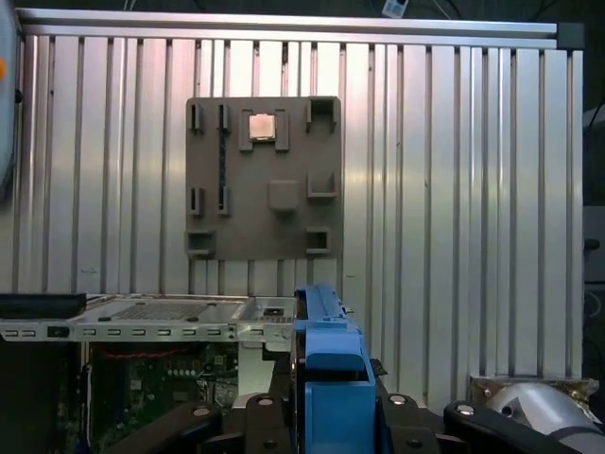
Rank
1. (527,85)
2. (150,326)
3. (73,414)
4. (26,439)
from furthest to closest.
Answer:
1. (527,85)
2. (73,414)
3. (26,439)
4. (150,326)

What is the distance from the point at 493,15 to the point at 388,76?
47.92 inches

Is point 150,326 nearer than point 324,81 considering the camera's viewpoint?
Yes

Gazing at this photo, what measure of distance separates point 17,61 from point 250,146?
13.31 inches

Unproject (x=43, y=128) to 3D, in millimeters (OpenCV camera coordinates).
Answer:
(-349, -142, 503)

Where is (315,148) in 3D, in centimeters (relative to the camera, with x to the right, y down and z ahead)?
(1.9, -11.2, 50.1)

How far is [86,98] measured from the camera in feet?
1.66

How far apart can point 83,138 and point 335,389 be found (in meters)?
0.53

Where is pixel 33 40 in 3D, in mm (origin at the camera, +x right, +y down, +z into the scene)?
(-365, -263, 506)

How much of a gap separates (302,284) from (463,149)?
0.946 feet

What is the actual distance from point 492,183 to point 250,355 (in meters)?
0.40

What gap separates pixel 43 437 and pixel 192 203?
339 millimetres

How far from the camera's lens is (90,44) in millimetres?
508

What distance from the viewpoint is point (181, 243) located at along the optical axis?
0.50 metres

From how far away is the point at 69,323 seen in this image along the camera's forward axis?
329 millimetres

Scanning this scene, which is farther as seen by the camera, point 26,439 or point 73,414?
point 73,414

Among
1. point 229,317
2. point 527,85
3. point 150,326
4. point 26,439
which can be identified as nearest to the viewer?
point 150,326

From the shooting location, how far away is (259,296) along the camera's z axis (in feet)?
1.65

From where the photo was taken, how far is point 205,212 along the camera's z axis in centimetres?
49.8

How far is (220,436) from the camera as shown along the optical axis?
0.338 feet

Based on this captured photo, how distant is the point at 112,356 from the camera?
0.46m

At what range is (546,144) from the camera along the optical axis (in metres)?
0.52

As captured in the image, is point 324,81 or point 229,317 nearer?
point 229,317
